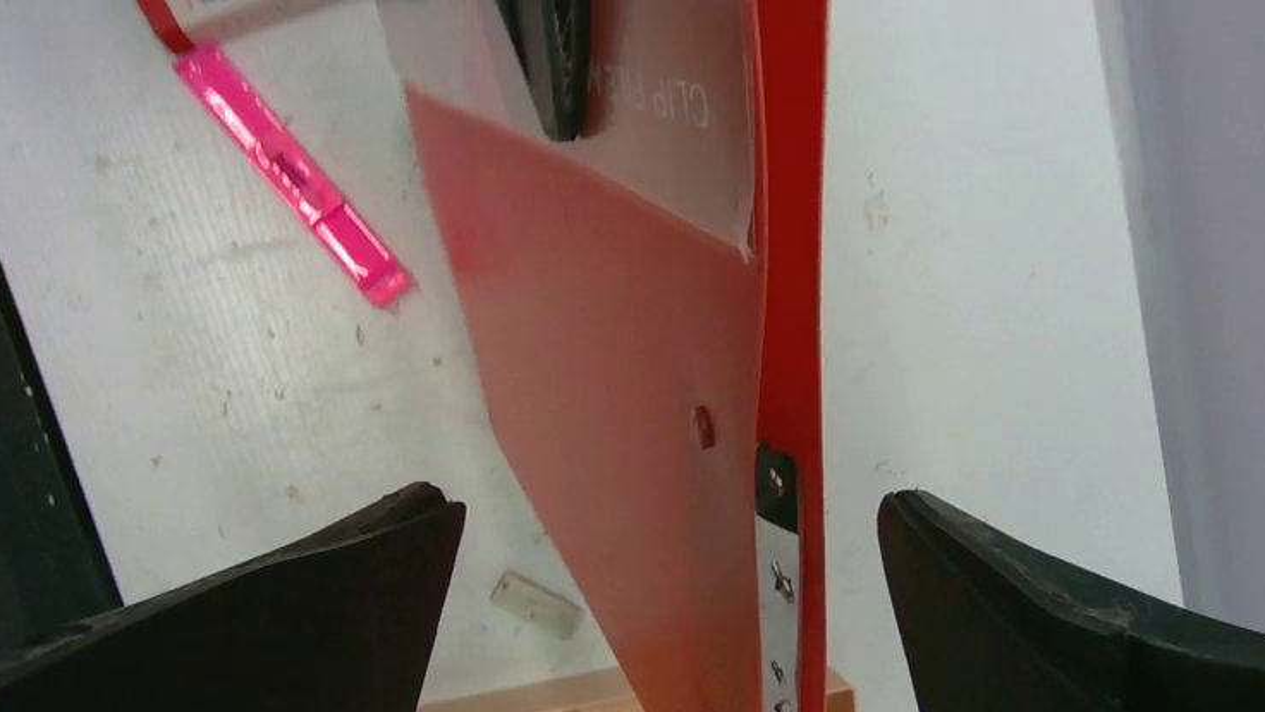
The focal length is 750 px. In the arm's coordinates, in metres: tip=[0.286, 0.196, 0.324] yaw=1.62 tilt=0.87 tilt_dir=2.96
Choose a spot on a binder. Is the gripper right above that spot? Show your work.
Binder: pixel (633, 233)
Going straight down, the gripper lands at: (537, 424)
Error right in the picture ≈ -0.006 m, after correcting for the viewing angle (in raw pixels, the point is right of the landing spot)
Error up in the picture ≈ 0.053 m
Picture right, in the arm's axes = (cos(yaw), sin(yaw)) = (cos(1.62), sin(1.62)) = (-0.049, 0.999)
Picture up, in the arm's axes = (-sin(yaw), cos(yaw)) = (-0.999, -0.049)
Move = error right · picture right + error up · picture up = -0.006 · (-0.049, 0.999) + 0.053 · (-0.999, -0.049) = (-0.053, -0.009) m
Goal = tip + move = (0.286, 0.196) + (-0.053, -0.009) = (0.233, 0.187) m
Length of the move = √((-0.053)² + (-0.009)²) = 0.054 m
Lined up (within 0.02 m)? 0.054 ≥ 0.02, so no
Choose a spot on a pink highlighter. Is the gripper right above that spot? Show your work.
Pink highlighter: pixel (207, 69)
Going straight down, the gripper lands at: (537, 424)
Error right in the picture ≈ -0.172 m
Error up in the picture ≈ 0.191 m
Picture right, in the arm's axes = (cos(yaw), sin(yaw)) = (cos(1.62), sin(1.62)) = (-0.049, 0.999)
Picture up, in the arm's axes = (-sin(yaw), cos(yaw)) = (-0.999, -0.049)
Move = error right · picture right + error up · picture up = -0.172 · (-0.049, 0.999) + 0.191 · (-0.999, -0.049) = (-0.182, -0.181) m
Goal = tip + move = (0.286, 0.196) + (-0.182, -0.181) = (0.104, 0.015) m
Length of the move = √((-0.182)² + (-0.181)²) = 0.257 m
Lined up (within 0.02 m)? 0.257 ≥ 0.02, so no
